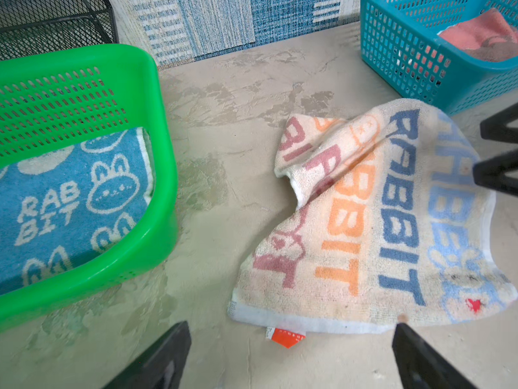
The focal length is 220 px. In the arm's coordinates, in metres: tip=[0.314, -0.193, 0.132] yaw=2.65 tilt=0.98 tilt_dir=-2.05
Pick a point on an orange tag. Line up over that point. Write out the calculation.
Orange tag: pixel (287, 336)
Going straight down, the gripper lands at: (291, 317)
Error right in the image ≈ -0.004 m
Error up in the image ≈ -0.014 m
Image right, in the arm's axes = (cos(yaw), sin(yaw)) = (cos(2.65), sin(2.65)) = (-0.882, 0.472)
Image up, in the arm's axes = (-sin(yaw), cos(yaw)) = (-0.472, -0.882)
Move = error right × image right + error up × image up = -0.004 × (-0.882, 0.472) + (-0.014) × (-0.472, -0.882) = (0.010, 0.010) m
Target = tip + move = (0.314, -0.193) + (0.010, 0.010) = (0.324, -0.183) m
Length of the move = √(0.010² + 0.010²) = 0.014 m
Already lined up (within 0.02 m)? 0.014 < 0.02, so yes
